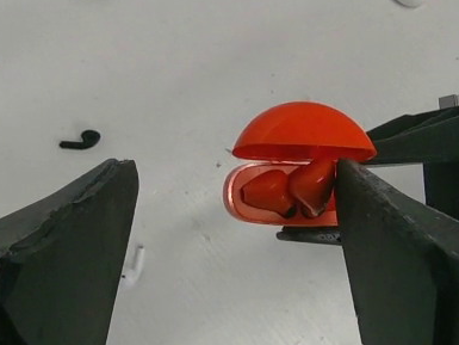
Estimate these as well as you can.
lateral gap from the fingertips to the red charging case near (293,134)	19 millimeters right
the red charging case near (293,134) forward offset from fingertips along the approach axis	7 millimeters
